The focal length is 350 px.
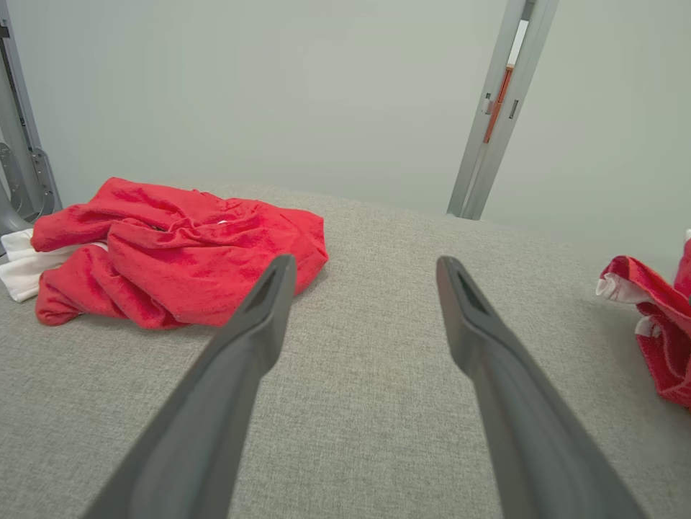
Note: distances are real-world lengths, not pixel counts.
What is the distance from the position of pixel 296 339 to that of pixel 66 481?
142mm

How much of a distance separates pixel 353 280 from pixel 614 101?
0.670 m

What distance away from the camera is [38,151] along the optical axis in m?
0.825

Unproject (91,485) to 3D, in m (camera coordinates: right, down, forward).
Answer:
(-0.126, 0.112, 0.173)

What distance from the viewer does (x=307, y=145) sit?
75.3 cm

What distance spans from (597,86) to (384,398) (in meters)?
0.721

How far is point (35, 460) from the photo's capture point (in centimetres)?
17.8

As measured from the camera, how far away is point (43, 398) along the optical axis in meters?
0.202

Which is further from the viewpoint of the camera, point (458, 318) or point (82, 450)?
point (82, 450)

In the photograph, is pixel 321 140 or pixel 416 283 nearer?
pixel 416 283

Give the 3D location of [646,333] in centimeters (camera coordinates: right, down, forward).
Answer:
(25.3, 6.3, 28.4)

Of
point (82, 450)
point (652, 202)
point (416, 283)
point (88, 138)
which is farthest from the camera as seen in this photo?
point (88, 138)

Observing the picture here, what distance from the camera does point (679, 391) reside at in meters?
0.228

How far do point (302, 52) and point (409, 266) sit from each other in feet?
1.749

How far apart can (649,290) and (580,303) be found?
0.074 meters

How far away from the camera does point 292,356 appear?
242mm

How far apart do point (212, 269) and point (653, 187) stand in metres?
0.878

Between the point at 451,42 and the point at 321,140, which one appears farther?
the point at 321,140

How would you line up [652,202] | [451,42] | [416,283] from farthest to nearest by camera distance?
[652,202]
[451,42]
[416,283]

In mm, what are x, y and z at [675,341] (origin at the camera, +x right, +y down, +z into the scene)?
(245, 61, 248)

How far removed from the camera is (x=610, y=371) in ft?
0.853

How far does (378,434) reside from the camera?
0.206 metres

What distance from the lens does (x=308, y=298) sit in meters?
0.288
